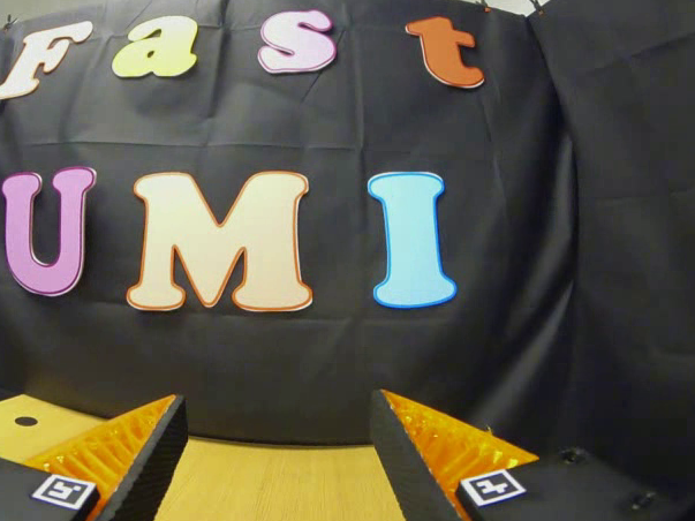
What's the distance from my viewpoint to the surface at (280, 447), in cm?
67.7
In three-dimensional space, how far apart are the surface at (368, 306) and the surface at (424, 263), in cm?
14.8
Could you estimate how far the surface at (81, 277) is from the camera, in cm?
60.7
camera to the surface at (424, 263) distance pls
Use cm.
73.0
